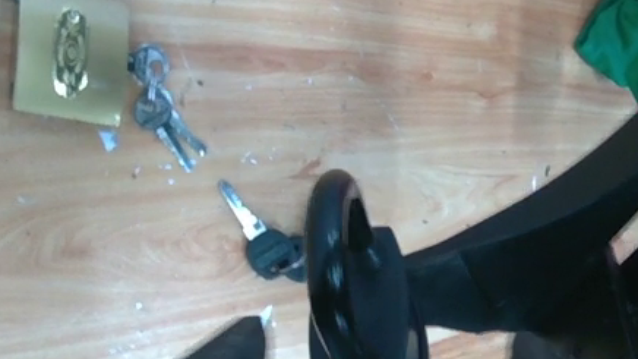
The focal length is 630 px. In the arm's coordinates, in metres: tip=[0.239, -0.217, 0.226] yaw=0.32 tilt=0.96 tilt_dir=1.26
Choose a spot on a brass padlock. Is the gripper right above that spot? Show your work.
Brass padlock: at (73, 46)
Spot straight below the gripper: (385, 340)
Error right in the picture ≈ -0.018 m
Error up in the picture ≈ 0.090 m
Picture right, in the arm's axes = (cos(yaw), sin(yaw)) = (cos(0.32), sin(0.32)) = (0.949, 0.315)
Picture up, in the arm's axes = (-sin(yaw), cos(yaw)) = (-0.315, 0.949)
Move = error right * picture right + error up * picture up = -0.018 * (0.949, 0.315) + 0.090 * (-0.315, 0.949) = (-0.045, 0.080) m
Target = tip + move = (0.239, -0.217) + (-0.045, 0.080) = (0.194, -0.137) m
Distance to move = sqrt((-0.045)^2 + 0.080^2) = 0.092 m
Lined up (within 0.02 m)? 0.092 >= 0.02, so no
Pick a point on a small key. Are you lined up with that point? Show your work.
Small key: at (275, 248)
Spot straight below the gripper: (385, 340)
Error right in the picture ≈ 0.087 m, ignoring height (the point only appears left of the landing spot because of the viewpoint)
Error up in the picture ≈ -0.007 m, ignoring height (the point only appears above the landing spot because of the viewpoint)
Picture right, in the arm's axes = (cos(yaw), sin(yaw)) = (cos(0.32), sin(0.32)) = (0.949, 0.315)
Picture up, in the arm's axes = (-sin(yaw), cos(yaw)) = (-0.315, 0.949)
Move = error right * picture right + error up * picture up = 0.087 * (0.949, 0.315) + (-0.007) * (-0.315, 0.949) = (0.085, 0.021) m
Target = tip + move = (0.239, -0.217) + (0.085, 0.021) = (0.324, -0.196) m
Distance to move = sqrt(0.085^2 + 0.021^2) = 0.088 m
Lined up (within 0.02 m)? 0.088 >= 0.02, so no
